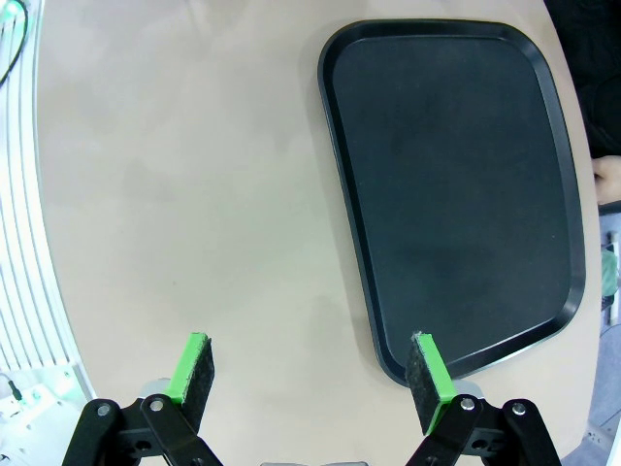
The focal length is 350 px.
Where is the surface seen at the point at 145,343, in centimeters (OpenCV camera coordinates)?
(-15.2, 9.2, 28.6)

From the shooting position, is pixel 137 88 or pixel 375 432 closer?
pixel 137 88

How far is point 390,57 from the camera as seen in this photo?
0.28 m

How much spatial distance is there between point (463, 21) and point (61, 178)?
418 mm

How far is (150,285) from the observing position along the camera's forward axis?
0.28 m

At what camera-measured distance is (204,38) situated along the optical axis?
0.883ft

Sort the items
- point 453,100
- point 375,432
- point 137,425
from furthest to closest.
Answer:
point 375,432 > point 453,100 > point 137,425

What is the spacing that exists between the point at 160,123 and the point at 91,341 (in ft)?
0.70

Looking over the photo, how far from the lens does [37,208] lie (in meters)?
0.39

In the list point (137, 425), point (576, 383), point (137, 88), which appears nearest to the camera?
point (137, 425)

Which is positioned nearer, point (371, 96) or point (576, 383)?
point (371, 96)

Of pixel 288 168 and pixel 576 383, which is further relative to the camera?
pixel 576 383

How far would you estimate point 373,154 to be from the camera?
29.0 centimetres

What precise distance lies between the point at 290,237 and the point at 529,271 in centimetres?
24.9

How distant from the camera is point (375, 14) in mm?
283

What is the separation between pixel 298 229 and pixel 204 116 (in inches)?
4.99

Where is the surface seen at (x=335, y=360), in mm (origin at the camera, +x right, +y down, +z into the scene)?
(21, 108, 306)

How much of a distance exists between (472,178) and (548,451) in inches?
10.98

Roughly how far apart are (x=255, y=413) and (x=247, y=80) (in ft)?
0.99

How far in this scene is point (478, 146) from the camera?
0.986 feet

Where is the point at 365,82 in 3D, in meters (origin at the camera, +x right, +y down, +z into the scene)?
(0.047, -0.140, 0.284)

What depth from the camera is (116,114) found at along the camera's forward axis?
10.48 inches

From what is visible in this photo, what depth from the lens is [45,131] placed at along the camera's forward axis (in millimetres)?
258
